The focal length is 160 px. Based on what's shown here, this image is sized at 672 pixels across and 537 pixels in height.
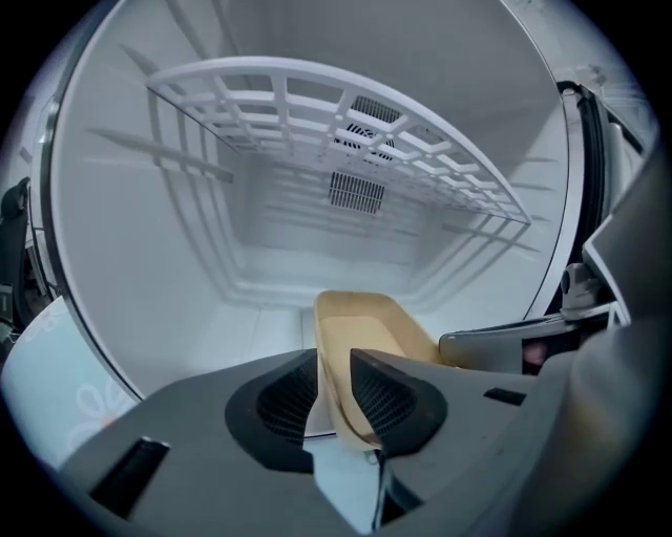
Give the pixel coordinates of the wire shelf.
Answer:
(314, 106)

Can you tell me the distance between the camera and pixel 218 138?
10.4 cm

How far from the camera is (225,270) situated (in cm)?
18.7

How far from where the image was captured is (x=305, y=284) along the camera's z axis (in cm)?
27.1

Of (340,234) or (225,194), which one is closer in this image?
(225,194)

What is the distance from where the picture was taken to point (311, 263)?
259 mm

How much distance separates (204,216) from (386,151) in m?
0.173

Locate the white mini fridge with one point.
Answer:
[146,274]

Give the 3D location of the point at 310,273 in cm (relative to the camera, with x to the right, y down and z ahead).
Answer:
(-4.4, 0.7, 26.5)

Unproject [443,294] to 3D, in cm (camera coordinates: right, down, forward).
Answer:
(19.4, 4.5, 25.2)

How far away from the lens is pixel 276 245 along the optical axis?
0.764 ft

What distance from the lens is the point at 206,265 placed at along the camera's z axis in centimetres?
14.0

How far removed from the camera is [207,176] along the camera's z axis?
10.9 centimetres

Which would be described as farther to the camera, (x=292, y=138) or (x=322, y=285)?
(x=322, y=285)

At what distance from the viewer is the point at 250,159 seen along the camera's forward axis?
0.564 feet

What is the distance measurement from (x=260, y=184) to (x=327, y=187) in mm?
93

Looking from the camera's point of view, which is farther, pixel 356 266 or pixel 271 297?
pixel 356 266

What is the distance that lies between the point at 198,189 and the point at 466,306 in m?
0.363

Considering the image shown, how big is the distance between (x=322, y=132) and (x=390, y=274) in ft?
0.862
